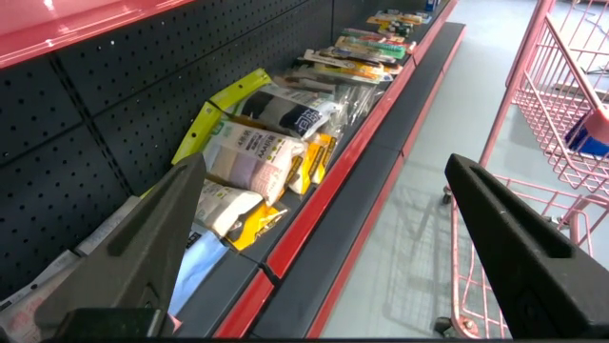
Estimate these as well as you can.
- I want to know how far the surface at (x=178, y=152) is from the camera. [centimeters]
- Depth: 62.1 centimeters.
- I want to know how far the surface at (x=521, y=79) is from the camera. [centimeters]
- Depth: 71.8 centimeters.
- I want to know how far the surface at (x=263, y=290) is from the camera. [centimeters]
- Depth: 48.5 centimeters.
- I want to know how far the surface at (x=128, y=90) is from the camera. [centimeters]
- Depth: 52.8 centimeters.
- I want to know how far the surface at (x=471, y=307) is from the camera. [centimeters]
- Depth: 94.5 centimeters.
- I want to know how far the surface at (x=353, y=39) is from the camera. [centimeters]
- Depth: 108.1 centimeters.
